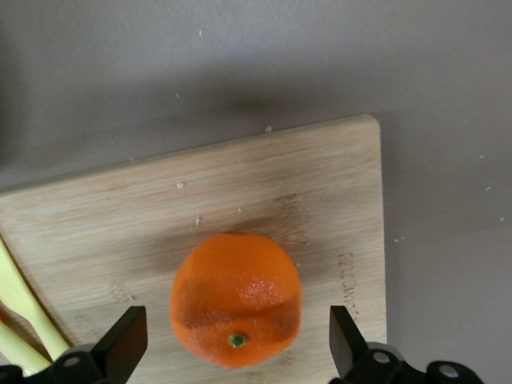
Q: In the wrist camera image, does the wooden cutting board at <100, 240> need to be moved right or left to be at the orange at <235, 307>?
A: Right
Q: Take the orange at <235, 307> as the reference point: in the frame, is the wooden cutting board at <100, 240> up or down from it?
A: Up
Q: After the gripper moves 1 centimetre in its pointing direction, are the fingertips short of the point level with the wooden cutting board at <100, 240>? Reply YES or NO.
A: YES
